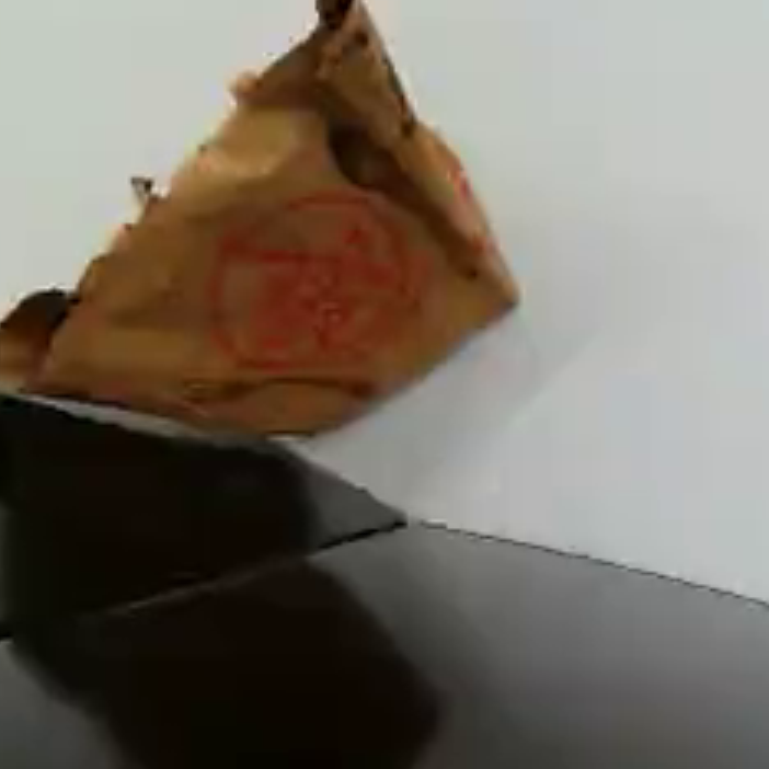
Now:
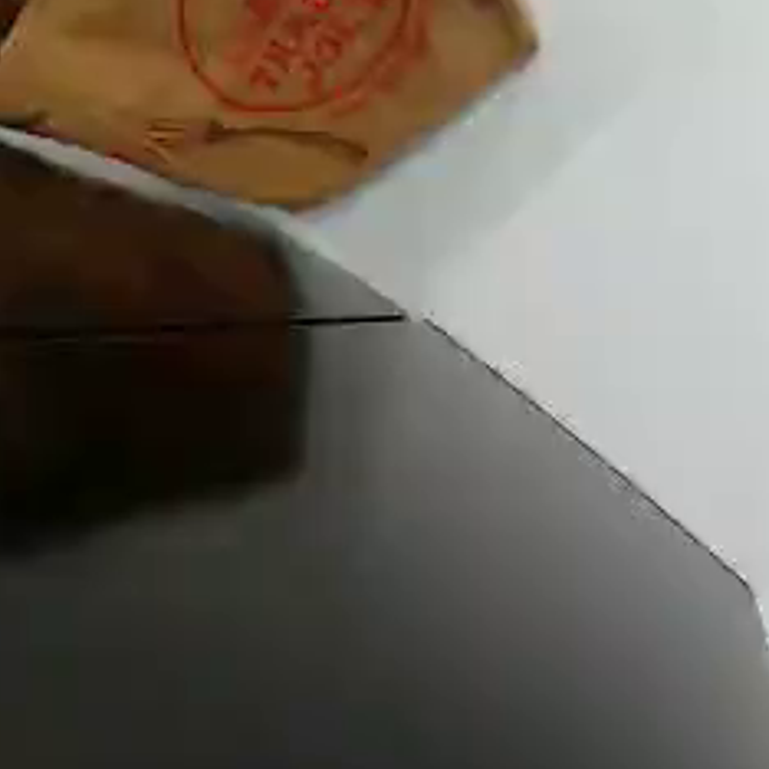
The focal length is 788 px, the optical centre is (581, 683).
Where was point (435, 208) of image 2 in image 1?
[432, 428]
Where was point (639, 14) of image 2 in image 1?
[605, 270]
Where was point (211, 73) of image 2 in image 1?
[236, 343]
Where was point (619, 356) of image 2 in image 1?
[600, 547]
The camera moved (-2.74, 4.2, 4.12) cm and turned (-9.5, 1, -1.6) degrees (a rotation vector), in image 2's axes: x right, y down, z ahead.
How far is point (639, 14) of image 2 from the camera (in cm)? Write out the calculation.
Same point in image 1: (605, 270)
Lens distortion: too large to triangulate
Estimated depth: about 72.0 cm
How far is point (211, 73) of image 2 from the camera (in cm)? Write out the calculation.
Same point in image 1: (236, 343)
Lens distortion: too large to triangulate
Estimated depth: about 58.8 cm
